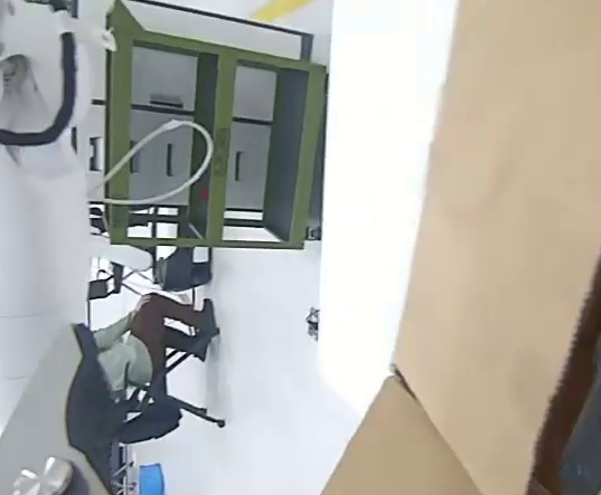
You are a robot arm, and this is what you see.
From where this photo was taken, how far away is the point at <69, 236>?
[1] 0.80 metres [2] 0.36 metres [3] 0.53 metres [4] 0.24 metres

2

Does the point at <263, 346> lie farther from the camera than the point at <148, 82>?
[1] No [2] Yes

2

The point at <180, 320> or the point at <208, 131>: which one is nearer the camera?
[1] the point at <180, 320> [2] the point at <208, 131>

2

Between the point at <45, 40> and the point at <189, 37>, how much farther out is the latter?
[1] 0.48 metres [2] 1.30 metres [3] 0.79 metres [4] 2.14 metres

2

